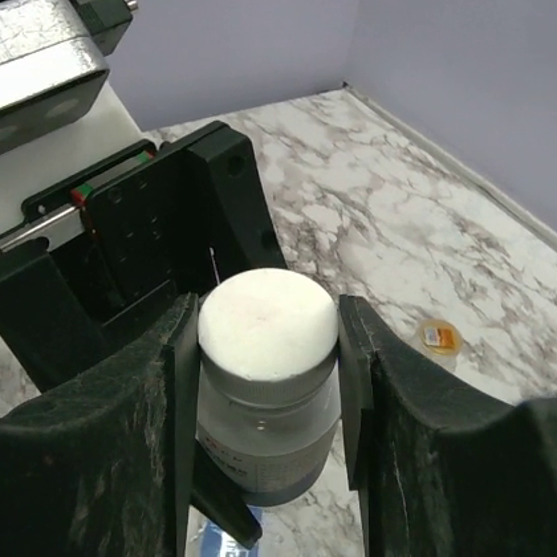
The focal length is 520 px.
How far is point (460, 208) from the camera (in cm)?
73.0
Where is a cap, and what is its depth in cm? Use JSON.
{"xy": [269, 321], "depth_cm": 14.0}
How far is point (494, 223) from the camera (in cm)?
71.9
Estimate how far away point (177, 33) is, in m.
0.73
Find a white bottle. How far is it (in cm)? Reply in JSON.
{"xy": [269, 405], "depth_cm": 13.5}
